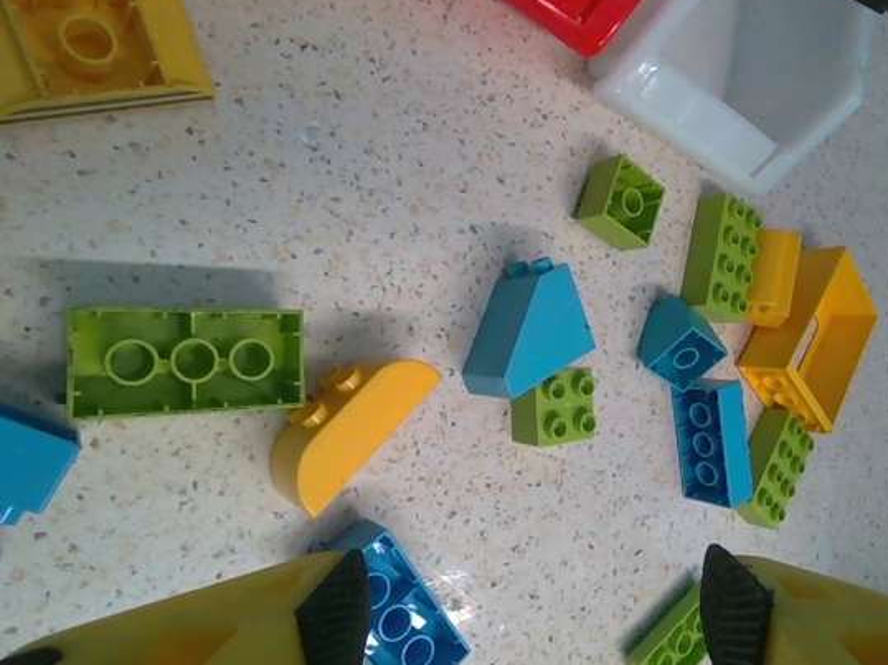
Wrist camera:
Prompt: If you covered the left half of this photo with your hand, would most of the long green brick @ (187, 360) still be visible?
[A] yes
[B] no
Response: [B] no

Prompt: Someone told to hand over the right one of the long green brick @ (187, 360) and the blue brick @ (405, 632), as seen in this photo, gives the long green brick @ (187, 360). Was that wrong?
[A] no
[B] yes
Response: [B] yes

Prompt: If you rotated this photo by 180 degrees, would the long green brick @ (187, 360) be the lower of the two, compared with the blue brick @ (405, 632)?
[A] no
[B] yes
Response: [B] yes

Prompt: Rotate this image 180 degrees: would the long green brick @ (187, 360) then appear higher than the blue brick @ (405, 632)?
[A] no
[B] yes
Response: [A] no

